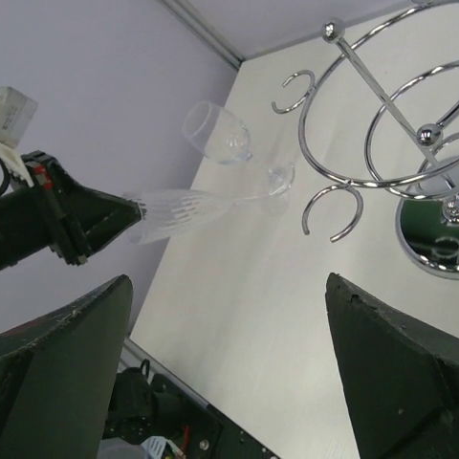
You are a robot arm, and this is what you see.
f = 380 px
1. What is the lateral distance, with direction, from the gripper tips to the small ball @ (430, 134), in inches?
4.3 to the right
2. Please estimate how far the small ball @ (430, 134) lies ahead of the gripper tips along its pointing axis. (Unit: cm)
9.1
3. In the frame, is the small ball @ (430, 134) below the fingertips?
no
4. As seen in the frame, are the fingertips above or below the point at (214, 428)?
above
